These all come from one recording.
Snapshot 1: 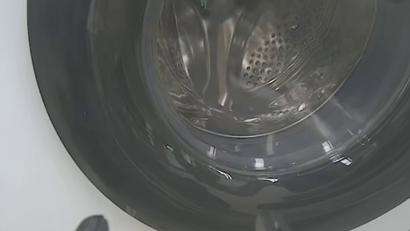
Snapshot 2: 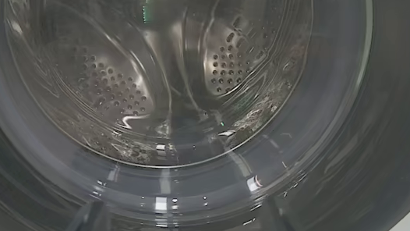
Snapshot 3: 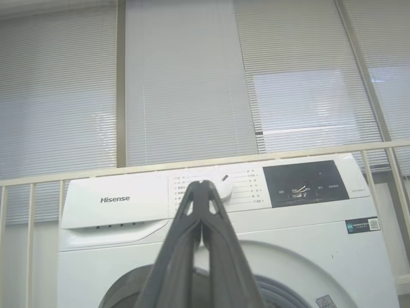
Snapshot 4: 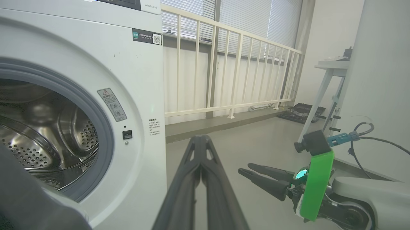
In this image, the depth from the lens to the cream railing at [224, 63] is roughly 1427 mm.
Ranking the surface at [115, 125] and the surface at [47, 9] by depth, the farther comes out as the surface at [115, 125].
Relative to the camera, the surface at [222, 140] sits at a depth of 1453 mm.
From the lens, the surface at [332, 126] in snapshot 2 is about 329 mm away.
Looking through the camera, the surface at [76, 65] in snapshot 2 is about 327 mm away.
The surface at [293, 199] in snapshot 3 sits 362 mm from the camera.
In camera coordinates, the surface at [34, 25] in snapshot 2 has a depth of 297 mm.
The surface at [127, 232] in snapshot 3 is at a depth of 349 mm.
